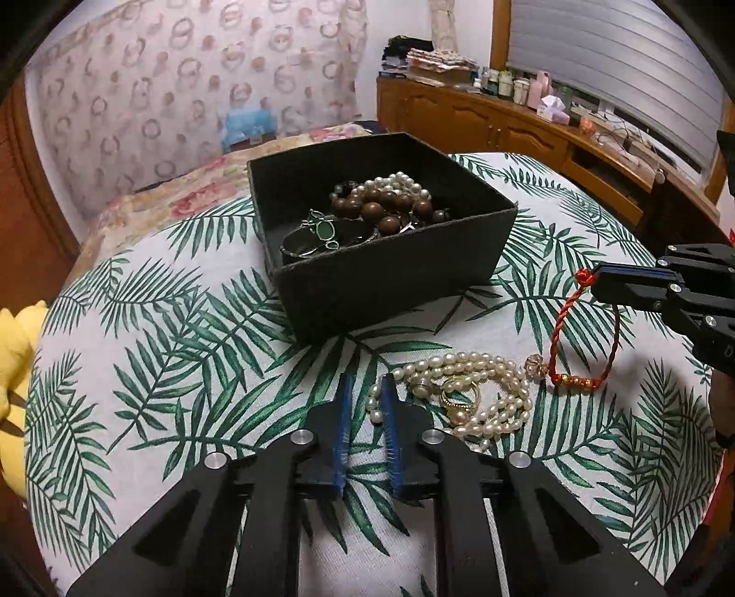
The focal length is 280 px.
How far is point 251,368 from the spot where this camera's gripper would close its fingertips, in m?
0.060

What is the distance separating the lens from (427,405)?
0.126 meters

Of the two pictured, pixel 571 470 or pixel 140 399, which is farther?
pixel 140 399

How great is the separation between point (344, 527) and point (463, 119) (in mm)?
1657

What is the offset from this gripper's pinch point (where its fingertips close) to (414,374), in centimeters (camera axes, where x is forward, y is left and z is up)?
(0.3, -2.3, 0.5)

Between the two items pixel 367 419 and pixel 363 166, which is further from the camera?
pixel 363 166

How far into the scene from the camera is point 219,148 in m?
1.482

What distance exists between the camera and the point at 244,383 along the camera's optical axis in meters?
0.131

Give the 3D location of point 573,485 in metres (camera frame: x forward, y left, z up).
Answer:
(0.093, -0.105, -0.087)

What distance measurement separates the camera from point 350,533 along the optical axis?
9.1 cm

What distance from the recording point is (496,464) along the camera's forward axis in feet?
0.222

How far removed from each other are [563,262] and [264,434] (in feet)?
0.791

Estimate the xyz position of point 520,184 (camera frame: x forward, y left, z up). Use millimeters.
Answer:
(266, -176, 147)

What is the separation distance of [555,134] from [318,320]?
1.286 metres

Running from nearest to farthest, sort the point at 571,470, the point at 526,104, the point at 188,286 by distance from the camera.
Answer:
1. the point at 571,470
2. the point at 188,286
3. the point at 526,104

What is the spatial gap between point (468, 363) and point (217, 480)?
0.122 m

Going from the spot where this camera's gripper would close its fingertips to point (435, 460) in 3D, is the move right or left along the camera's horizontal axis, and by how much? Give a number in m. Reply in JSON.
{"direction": "right", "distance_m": 0.019}

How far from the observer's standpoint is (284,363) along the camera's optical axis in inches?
5.46

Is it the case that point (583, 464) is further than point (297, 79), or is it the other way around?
point (297, 79)

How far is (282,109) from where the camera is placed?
4.886 ft

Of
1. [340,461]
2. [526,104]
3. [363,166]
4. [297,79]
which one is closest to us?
[340,461]

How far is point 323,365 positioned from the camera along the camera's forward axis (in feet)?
0.455

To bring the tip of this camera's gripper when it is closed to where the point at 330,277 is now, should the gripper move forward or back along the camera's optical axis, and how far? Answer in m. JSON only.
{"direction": "back", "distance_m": 0.019}

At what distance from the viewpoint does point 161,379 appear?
5.08 inches

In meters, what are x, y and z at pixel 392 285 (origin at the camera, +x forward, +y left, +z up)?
(0.133, -0.012, 0.013)

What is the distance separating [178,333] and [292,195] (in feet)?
0.420
